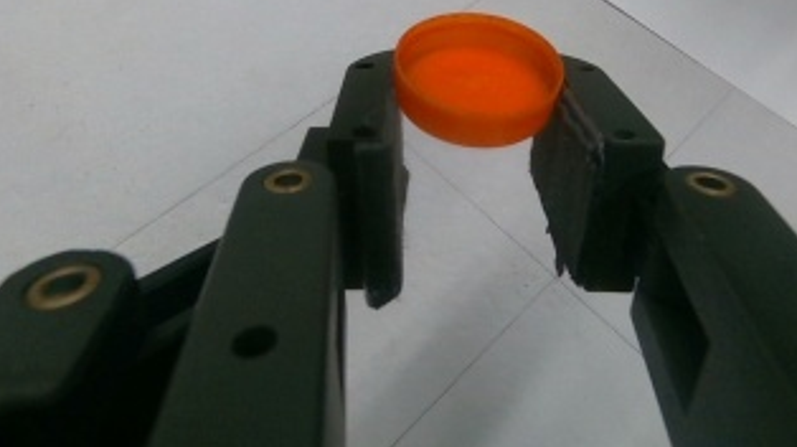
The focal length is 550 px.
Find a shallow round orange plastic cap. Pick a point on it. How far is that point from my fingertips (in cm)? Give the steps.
Where the fingertips would meet: at (456, 128), depth ≈ 10.8 cm
Shallow round orange plastic cap: at (478, 69), depth ≈ 11.0 cm
Forward = object depth − fingertip depth = 11.0 − 10.8 = 0.2 cm
Right of the fingertips ≈ 0.5 cm
Down from the fingertips ≈ -1.2 cm
Total distance = √(forward² + right² + down²) = √(0.2² + 0.5² + (-1.2)²) = 1.3 cm
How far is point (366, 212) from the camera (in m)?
0.086
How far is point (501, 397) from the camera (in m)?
0.136
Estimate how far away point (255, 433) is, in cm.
4.5
